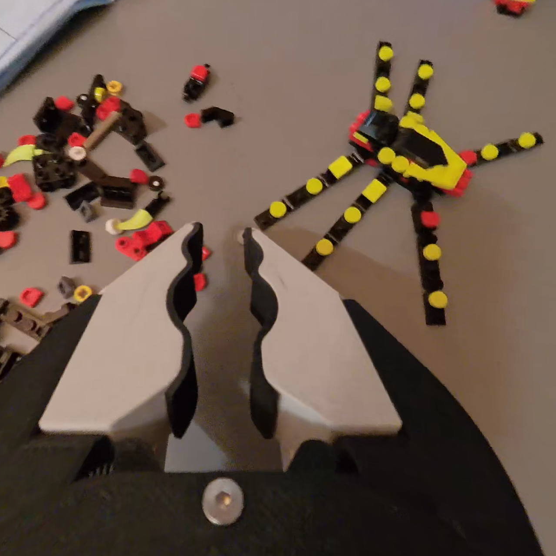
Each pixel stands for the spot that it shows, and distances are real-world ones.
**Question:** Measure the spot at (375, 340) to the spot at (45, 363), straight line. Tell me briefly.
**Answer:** 7.4 cm

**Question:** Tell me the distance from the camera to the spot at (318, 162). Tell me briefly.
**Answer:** About 19.7 cm from the camera.

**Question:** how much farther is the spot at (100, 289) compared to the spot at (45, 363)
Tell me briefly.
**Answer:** Just about 8.5 cm.

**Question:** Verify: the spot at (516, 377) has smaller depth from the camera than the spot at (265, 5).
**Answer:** yes

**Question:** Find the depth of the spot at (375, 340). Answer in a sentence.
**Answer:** Its depth is about 8.7 cm.

